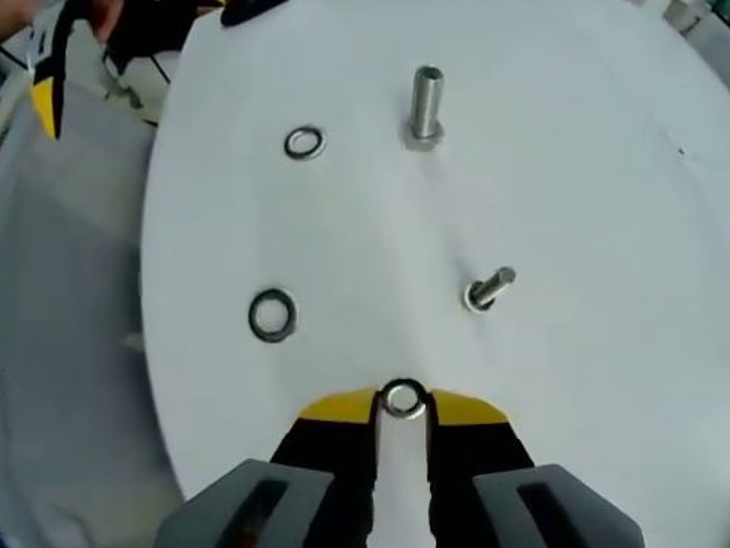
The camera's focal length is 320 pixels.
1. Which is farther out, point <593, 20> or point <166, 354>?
Point <593, 20>.
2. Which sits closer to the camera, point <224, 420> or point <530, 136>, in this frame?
Point <224, 420>.
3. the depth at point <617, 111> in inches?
Approx. 9 inches.
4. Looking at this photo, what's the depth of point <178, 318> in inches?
Approx. 8 inches.
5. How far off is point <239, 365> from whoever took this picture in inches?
Approx. 8 inches.
